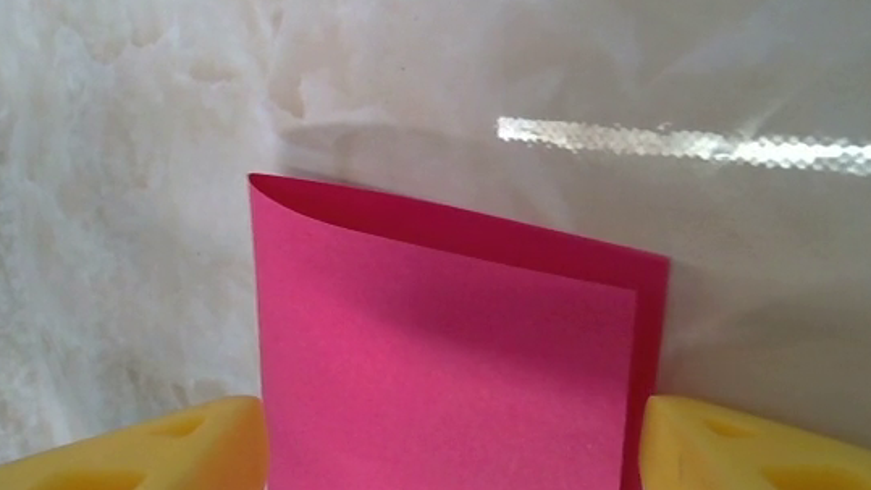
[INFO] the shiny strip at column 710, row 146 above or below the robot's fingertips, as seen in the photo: Above
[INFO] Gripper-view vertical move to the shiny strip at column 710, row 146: Up
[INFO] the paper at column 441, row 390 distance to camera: 112 mm
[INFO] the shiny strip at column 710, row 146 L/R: Right
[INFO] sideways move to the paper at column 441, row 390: Left by 2 mm
